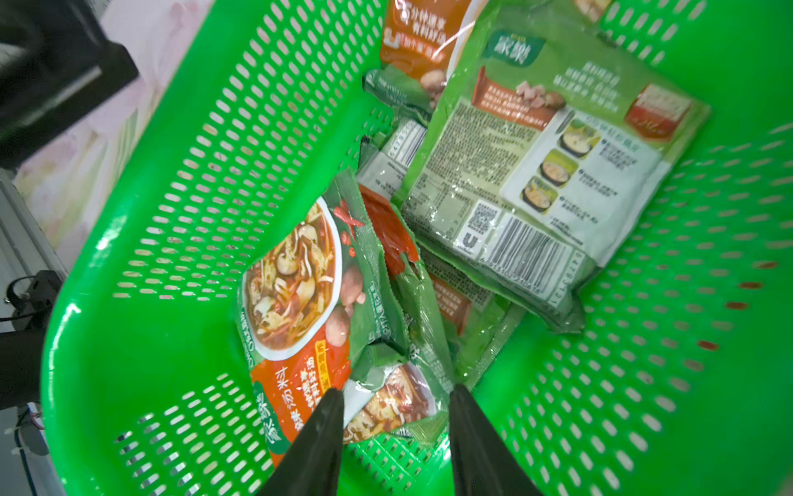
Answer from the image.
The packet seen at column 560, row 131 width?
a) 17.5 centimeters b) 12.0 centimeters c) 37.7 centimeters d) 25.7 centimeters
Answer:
b
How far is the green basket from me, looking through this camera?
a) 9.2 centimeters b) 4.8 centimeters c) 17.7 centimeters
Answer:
a
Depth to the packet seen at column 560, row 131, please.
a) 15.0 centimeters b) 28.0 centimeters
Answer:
a
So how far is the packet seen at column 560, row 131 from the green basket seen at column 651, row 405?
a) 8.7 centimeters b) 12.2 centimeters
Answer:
b
